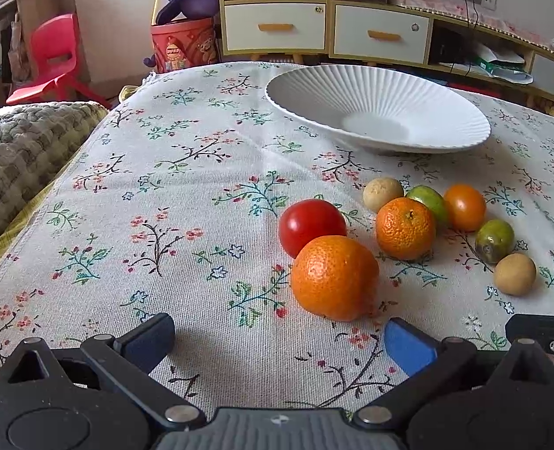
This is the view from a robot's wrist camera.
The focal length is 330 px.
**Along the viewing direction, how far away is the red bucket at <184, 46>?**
roughly 1.075 meters

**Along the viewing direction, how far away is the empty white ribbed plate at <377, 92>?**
roughly 0.335 meters

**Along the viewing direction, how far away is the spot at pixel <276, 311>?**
roughly 0.155 meters

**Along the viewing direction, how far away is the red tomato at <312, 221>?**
roughly 0.167 meters

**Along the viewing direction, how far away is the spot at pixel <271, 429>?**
roughly 0.054 meters

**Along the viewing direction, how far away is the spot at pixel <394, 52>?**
roughly 1.063 meters

